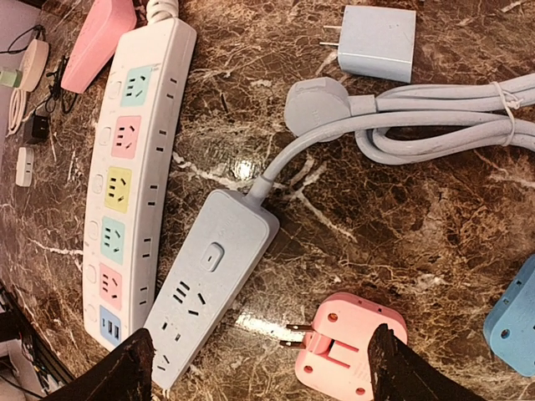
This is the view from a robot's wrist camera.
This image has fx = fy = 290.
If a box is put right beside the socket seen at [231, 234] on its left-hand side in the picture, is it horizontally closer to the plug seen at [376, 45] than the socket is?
no
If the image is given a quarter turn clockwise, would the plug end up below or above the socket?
below
